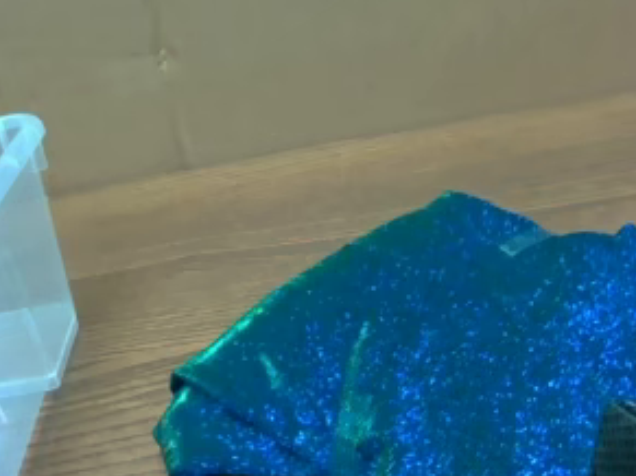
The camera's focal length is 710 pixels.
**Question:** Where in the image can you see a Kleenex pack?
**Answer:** Kleenex pack not found

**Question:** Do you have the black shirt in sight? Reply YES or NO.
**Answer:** NO

